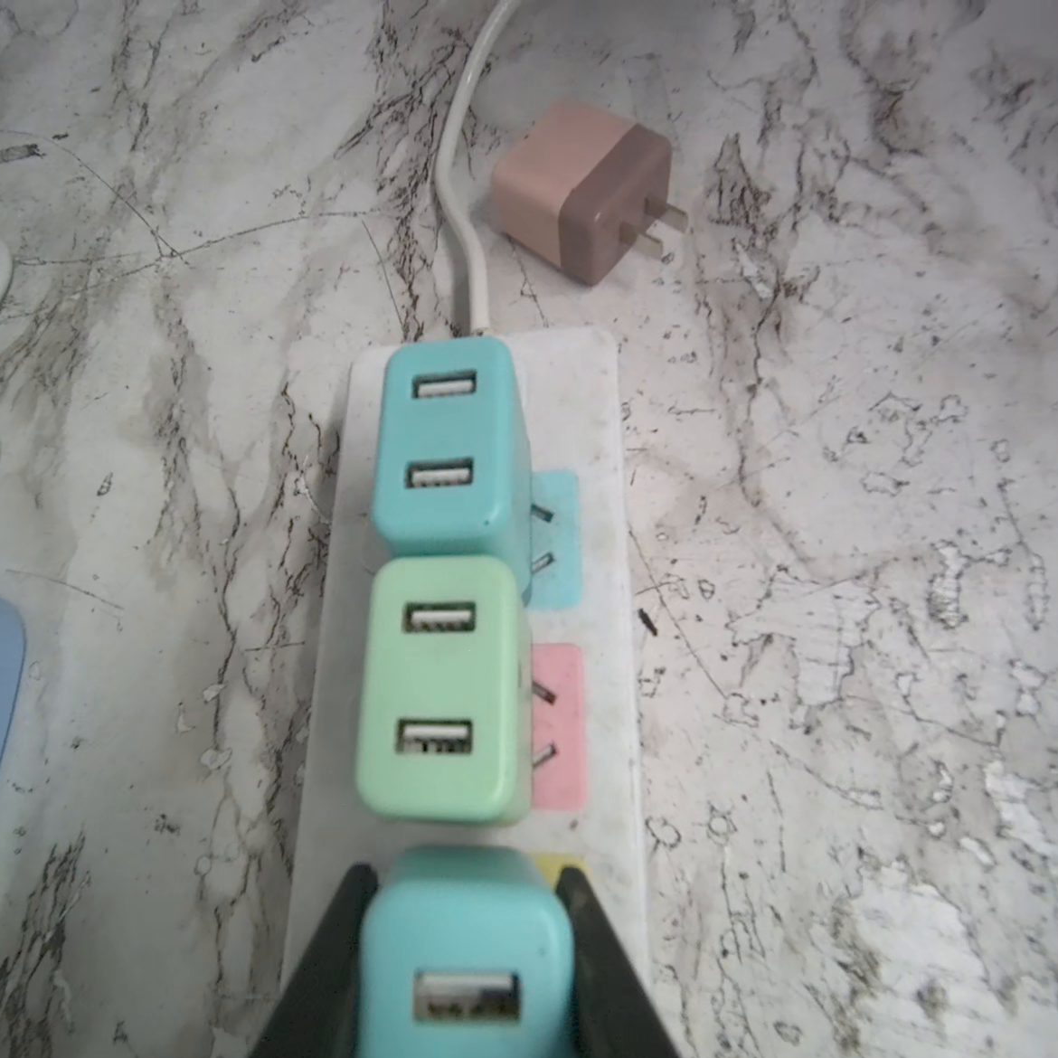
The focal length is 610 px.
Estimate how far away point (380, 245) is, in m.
0.225
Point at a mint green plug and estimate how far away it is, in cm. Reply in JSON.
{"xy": [443, 729], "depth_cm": 9.2}
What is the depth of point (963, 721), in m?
0.144
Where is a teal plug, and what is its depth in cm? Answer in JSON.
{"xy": [467, 929], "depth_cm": 7.4}
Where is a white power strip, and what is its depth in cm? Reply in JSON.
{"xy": [563, 363], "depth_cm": 16.0}
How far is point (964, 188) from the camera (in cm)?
19.0
